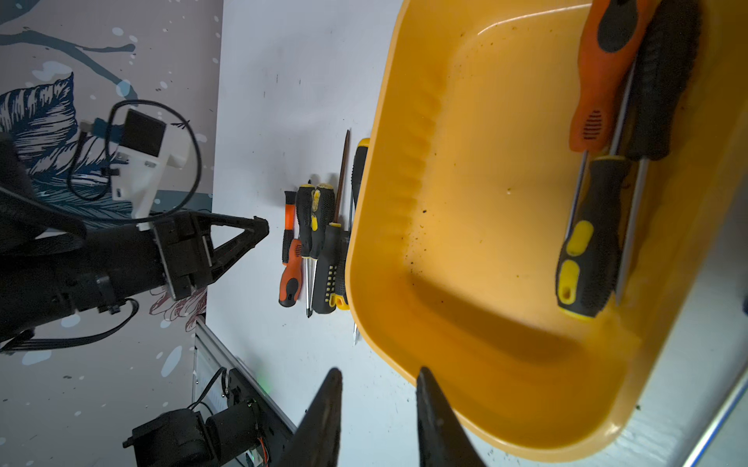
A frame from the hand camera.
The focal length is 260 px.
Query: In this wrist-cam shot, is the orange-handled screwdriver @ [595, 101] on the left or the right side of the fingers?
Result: Right.
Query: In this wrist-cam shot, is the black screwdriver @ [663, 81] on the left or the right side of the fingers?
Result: Right.
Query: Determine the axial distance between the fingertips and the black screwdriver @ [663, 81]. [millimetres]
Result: 81 millimetres.
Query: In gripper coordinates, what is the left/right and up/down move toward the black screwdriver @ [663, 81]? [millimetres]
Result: Right by 138 millimetres, up by 92 millimetres.
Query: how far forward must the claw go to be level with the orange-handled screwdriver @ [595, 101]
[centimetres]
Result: 9.6 centimetres.
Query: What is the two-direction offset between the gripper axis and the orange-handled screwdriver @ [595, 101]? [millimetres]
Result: Right by 120 millimetres, up by 83 millimetres.
